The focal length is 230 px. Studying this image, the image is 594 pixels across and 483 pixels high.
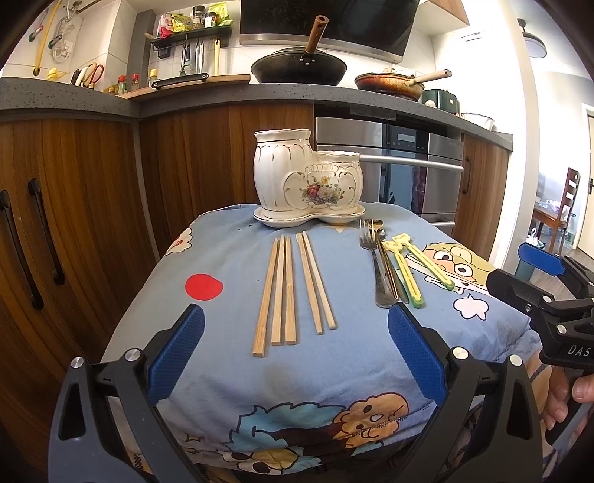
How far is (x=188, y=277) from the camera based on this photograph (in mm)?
220

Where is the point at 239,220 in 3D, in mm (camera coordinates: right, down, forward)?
(-89, -38, 366)

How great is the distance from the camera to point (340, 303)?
0.625ft

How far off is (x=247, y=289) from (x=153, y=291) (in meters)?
0.097

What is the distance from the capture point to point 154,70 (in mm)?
597

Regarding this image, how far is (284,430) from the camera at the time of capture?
105 millimetres

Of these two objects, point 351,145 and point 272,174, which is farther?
point 351,145

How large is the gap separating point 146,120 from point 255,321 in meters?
0.575

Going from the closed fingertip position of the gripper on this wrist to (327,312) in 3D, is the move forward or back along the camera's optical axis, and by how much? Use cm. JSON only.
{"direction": "forward", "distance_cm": 4.7}

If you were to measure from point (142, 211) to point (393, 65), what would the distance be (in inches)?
56.80

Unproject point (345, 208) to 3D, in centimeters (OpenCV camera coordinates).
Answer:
(8.1, -5.5, 35.1)

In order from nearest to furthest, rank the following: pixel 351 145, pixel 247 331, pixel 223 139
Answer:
pixel 247 331 < pixel 223 139 < pixel 351 145

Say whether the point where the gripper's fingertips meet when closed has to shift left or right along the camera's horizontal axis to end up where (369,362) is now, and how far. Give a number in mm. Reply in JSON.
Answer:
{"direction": "right", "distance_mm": 51}

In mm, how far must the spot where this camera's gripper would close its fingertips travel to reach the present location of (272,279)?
96

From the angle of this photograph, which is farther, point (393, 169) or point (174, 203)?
point (393, 169)

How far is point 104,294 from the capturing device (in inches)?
12.23

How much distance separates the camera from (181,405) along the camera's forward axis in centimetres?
10.2

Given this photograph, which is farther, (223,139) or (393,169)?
(393,169)

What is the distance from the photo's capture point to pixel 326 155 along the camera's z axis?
32.0 centimetres

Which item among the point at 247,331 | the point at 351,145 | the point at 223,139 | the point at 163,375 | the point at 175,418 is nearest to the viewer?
the point at 163,375

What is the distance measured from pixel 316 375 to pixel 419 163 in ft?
2.183

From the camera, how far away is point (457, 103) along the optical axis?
888 mm

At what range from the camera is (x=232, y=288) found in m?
0.211

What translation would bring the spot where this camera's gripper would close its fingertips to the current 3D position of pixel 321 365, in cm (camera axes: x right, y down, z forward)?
(1.8, 4.5, 0.3)

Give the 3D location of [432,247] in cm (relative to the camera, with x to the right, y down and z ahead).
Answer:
(20.0, 0.6, 28.7)

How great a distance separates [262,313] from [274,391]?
0.070m

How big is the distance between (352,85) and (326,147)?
2.480 ft
